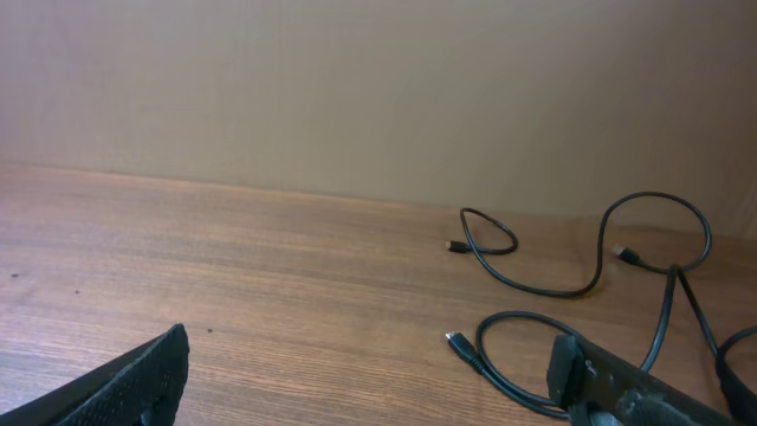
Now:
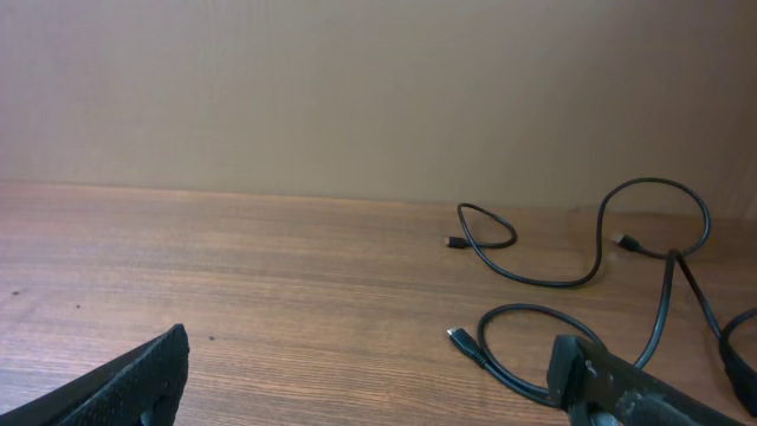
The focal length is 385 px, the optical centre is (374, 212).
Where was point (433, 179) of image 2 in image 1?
[437, 182]
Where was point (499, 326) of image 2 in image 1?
[498, 332]
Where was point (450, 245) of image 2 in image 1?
[451, 249]
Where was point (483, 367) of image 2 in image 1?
[480, 372]
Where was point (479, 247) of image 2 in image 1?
[480, 253]
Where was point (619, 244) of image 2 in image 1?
[619, 257]
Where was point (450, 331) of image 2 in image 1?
[448, 335]
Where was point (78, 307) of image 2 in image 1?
[77, 292]
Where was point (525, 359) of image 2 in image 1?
[523, 366]
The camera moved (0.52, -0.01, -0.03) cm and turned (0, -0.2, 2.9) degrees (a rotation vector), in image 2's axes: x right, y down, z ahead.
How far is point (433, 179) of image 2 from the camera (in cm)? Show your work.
In image 1: (437, 182)
Lens distortion: small
With the camera's turn undone = (437, 182) rotated by (0, 0.2, -2.9) degrees = (437, 179)
Shift in x = 437 − 433 = 4 px, too small to triangulate
Depth ≈ 61.7 cm
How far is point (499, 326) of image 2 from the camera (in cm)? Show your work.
In image 1: (498, 332)
Lens distortion: small
With the camera's turn undone = (498, 332) rotated by (0, 0.2, -2.9) degrees = (505, 326)
Shift in x = 505 − 499 = 6 px, too small to triangulate
Depth ≈ 37.1 cm
